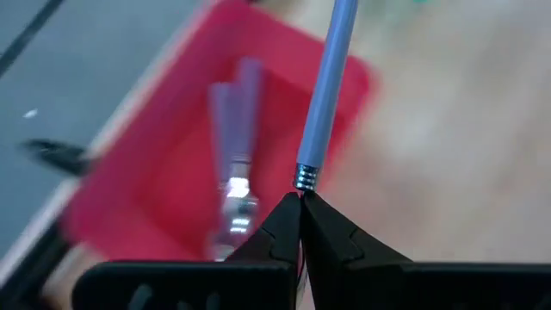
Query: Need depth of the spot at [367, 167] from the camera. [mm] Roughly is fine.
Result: 218
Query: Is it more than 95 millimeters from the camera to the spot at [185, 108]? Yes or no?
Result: yes
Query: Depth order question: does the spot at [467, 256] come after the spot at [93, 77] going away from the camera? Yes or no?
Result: no
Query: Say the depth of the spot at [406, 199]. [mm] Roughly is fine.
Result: 212
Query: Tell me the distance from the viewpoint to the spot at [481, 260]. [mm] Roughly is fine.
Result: 200
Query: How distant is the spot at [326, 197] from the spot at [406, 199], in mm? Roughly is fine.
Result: 61
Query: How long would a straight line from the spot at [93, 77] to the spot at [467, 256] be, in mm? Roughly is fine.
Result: 1336
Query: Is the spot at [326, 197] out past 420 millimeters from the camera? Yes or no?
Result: no
